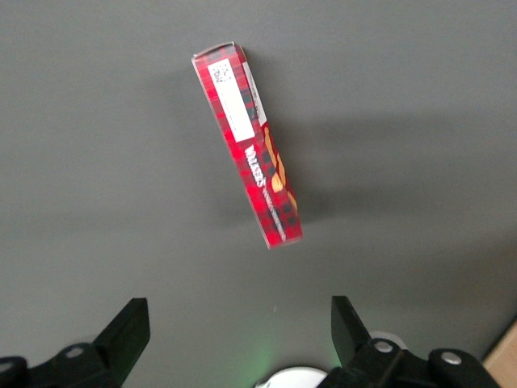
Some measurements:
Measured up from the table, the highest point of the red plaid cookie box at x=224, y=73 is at 103 millimeters.
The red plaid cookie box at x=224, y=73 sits 277 millimeters from the camera.
